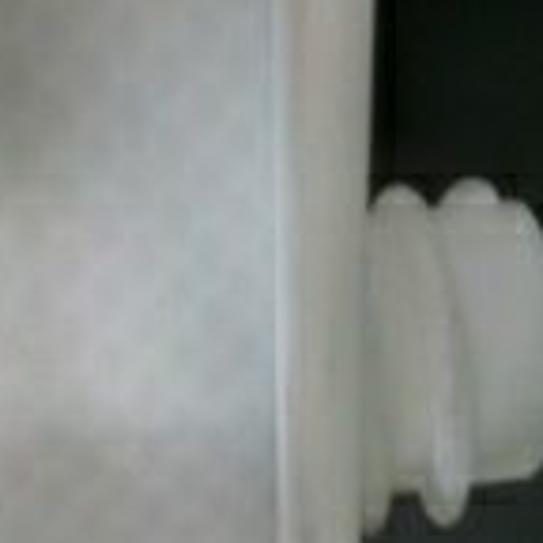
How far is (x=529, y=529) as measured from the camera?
0.124 metres

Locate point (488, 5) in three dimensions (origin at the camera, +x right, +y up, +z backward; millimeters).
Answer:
(37, 26, -104)

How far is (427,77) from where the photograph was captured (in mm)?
104

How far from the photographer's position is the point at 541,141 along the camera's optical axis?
0.358 ft

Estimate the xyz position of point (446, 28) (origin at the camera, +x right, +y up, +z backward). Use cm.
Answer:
(3.0, 2.4, -10.4)

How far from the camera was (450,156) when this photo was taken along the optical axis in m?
0.107

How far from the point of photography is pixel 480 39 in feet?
0.342

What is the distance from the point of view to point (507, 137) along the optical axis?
4.24 inches

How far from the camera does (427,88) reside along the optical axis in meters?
0.105

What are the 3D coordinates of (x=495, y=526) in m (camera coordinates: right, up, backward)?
(0.047, -0.030, -0.122)

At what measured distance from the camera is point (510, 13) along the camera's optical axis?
104mm

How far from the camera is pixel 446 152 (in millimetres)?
107
